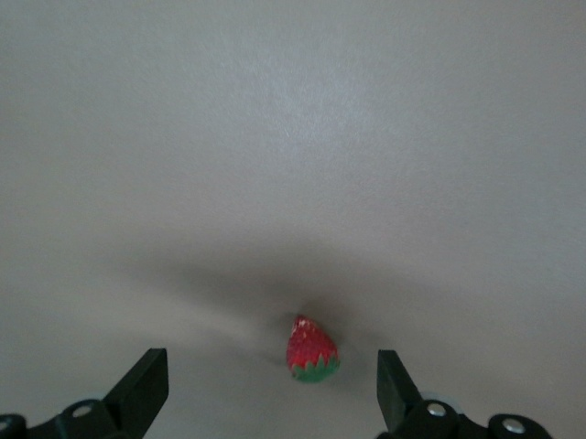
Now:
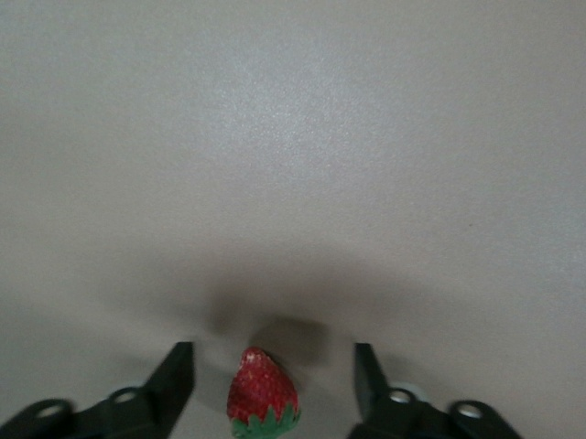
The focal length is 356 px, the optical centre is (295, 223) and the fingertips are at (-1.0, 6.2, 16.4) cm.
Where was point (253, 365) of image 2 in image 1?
[304, 328]
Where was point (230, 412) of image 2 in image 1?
[289, 359]
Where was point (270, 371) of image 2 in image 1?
[317, 332]
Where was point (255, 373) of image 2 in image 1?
[307, 333]
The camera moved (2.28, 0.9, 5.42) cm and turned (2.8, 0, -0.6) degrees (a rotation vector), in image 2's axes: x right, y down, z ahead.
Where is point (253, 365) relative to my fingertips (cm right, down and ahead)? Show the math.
Match in image 1: (304, 328)
Lens distortion: small
With the camera's turn undone = (304, 328) rotated by (-2.8, 0, 0.6) degrees = (303, 347)
Disparity in x = 303 − 253 = 50 px
Pixels from centre = 303 − 295 = 8 px
Depth = (focal length × move right − pixels from centre × move ahead) / disparity = (356 × 2.28 − 8 × 5.42) / 50 = (811.68 − 43.36) / 50 = 768.32 / 50 = 15.4 cm
Right of the camera = (x − centre x) × depth / focal length = (253 − 295) × 15.4 / 356 = -1.8 cm
Down from the camera = (y − centre y) × depth / focal length = (365 − 223) × 15.4 / 356 = 6.1 cm
From the fingertips = (right, down, depth) − fingertips = (-1.8, 6.1, 15.4) − (-1.0, 6.2, 16.4) = (-0.8, -0.1, -1.0) cm
Would the fingertips close on that exact spot? yes
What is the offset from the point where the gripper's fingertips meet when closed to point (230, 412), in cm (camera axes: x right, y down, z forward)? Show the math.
Match in image 1: (289, 359)
Lens distortion: small
With the camera's turn undone = (289, 359) rotated by (-2.8, 0, 0.6) degrees = (287, 379)
Disparity in x = 287 − 230 = 57 px
Pixels from centre = 287 − 295 = -8 px
Depth = (focal length × move right − pixels from centre × move ahead) / disparity = (356 × 2.28 − (-8) × 5.42) / 57 = (811.68 − (-43.36)) / 57 = 855.04 / 57 = 15.0 cm
Right of the camera = (x − centre x) × depth / focal length = (230 − 295) × 15.0 / 356 = -2.7 cm
Down from the camera = (y − centre y) × depth / focal length = (412 − 223) × 15.0 / 356 = 8.0 cm
From the fingertips = (right, down, depth) − fingertips = (-2.7, 8.0, 15.0) − (-1.0, 6.2, 16.4) = (-1.7, 1.8, -1.4) cm
Would the fingertips close on that exact spot? maybe
